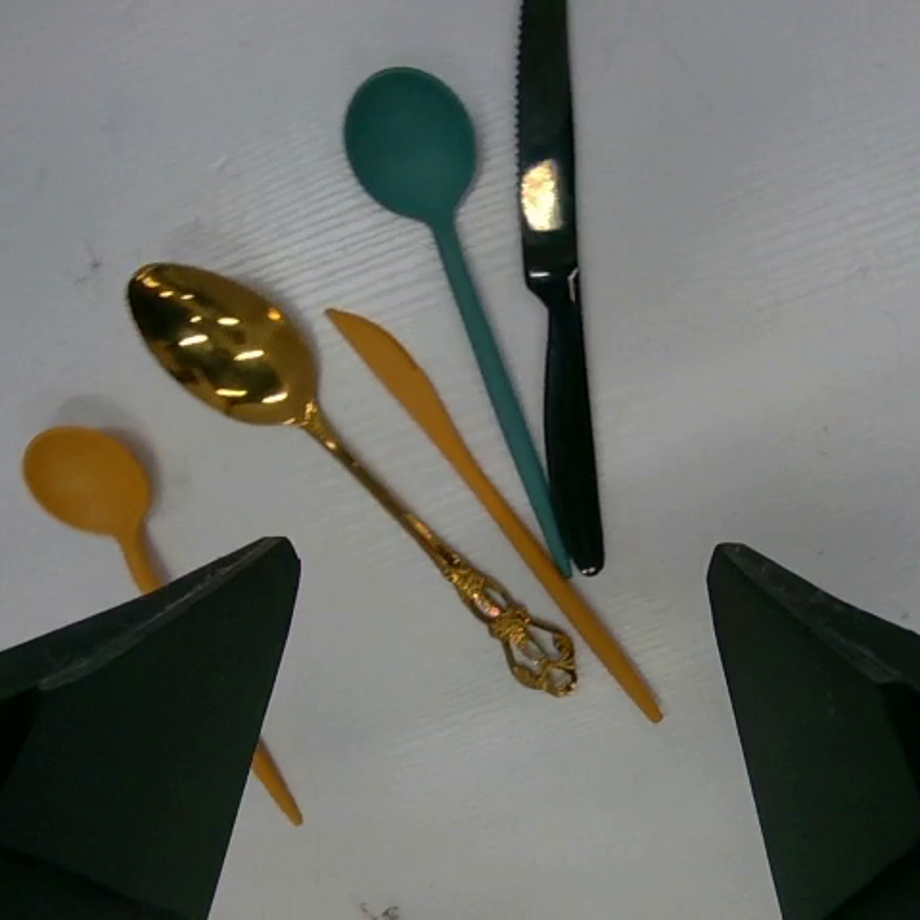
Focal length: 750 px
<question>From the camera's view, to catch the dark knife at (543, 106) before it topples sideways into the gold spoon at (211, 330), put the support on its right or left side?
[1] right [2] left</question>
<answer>2</answer>
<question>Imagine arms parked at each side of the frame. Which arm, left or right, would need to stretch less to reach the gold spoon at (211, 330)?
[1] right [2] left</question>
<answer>2</answer>
